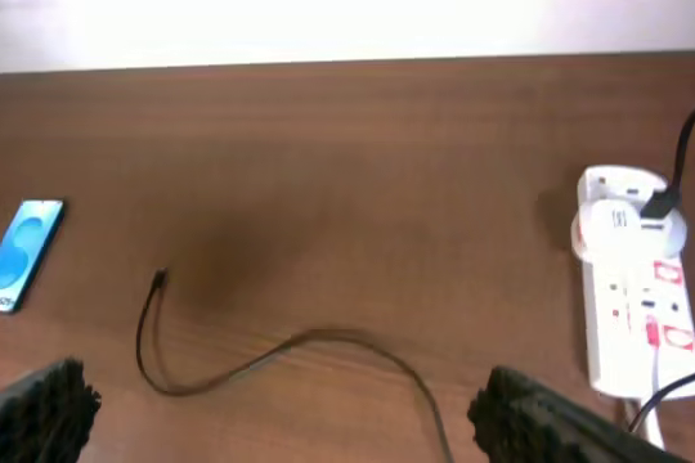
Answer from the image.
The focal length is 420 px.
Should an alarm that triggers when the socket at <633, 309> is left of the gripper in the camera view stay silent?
yes
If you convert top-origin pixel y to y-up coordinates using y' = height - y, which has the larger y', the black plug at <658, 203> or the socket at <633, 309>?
the black plug
